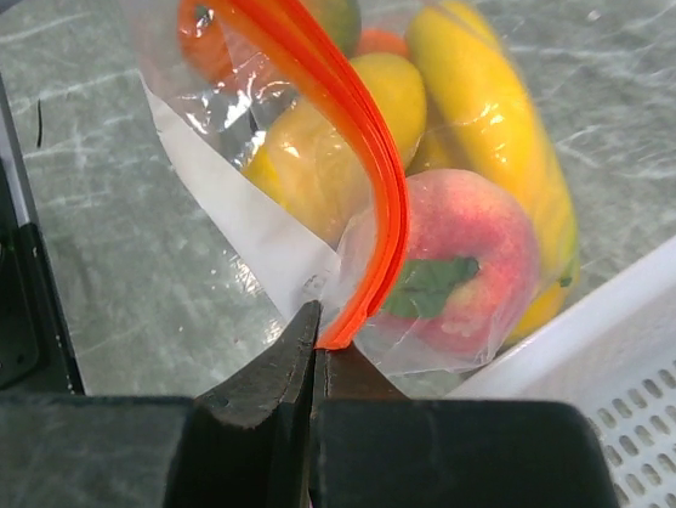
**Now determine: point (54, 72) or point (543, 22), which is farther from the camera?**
point (54, 72)

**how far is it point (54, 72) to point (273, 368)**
about 448 mm

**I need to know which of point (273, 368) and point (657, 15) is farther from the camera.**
point (657, 15)

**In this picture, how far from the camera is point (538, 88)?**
about 317 mm

